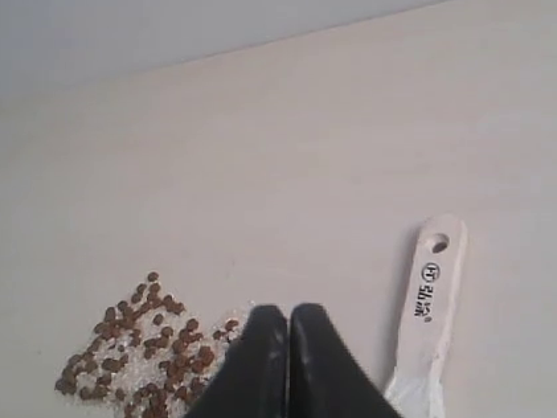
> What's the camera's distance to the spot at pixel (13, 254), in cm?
61.7 cm.
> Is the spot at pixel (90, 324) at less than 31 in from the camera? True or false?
True.
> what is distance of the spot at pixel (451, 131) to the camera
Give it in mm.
437 mm.
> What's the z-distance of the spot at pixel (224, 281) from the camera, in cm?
44.6 cm.
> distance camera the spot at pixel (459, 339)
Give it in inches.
12.9 in.
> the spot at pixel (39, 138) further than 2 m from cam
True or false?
False.
